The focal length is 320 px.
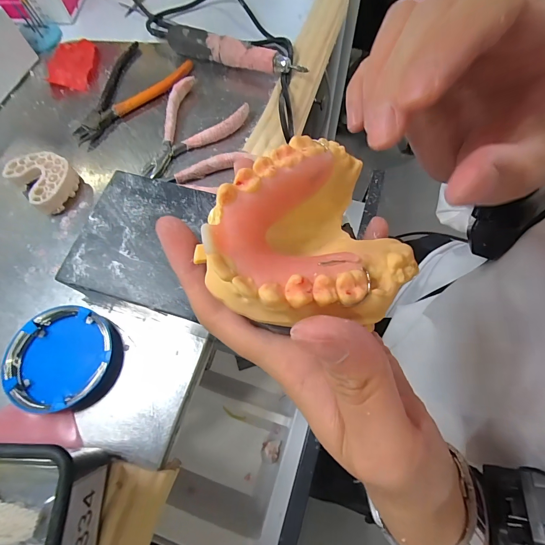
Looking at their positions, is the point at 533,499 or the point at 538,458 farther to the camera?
the point at 538,458

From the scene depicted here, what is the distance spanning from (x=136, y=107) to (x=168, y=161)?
8.3 cm

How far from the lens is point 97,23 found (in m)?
0.404

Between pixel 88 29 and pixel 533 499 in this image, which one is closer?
pixel 533 499

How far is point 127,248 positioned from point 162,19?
0.368m

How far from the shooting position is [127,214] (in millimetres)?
203

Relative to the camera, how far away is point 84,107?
1.159 ft

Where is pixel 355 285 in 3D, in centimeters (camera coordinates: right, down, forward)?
(2.6, 0.4, 10.0)

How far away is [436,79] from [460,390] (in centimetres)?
27.6

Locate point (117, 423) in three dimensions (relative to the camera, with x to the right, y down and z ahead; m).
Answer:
(-0.115, 0.112, 0.236)

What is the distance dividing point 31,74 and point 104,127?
0.446 feet

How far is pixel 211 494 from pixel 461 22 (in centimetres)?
43.0

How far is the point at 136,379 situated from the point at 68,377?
4.9 centimetres

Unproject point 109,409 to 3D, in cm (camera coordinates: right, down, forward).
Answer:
(-12.3, 10.4, 24.1)

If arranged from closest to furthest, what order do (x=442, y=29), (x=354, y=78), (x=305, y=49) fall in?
(x=442, y=29), (x=354, y=78), (x=305, y=49)

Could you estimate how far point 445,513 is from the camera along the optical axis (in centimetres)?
15.6

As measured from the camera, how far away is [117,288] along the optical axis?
0.185 m

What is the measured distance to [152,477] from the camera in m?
0.219

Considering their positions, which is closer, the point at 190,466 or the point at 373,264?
the point at 373,264

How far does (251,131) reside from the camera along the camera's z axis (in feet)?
1.103

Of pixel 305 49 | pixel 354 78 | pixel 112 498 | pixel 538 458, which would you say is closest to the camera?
pixel 354 78

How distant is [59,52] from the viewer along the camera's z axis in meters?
0.383

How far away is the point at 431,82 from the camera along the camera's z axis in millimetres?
96
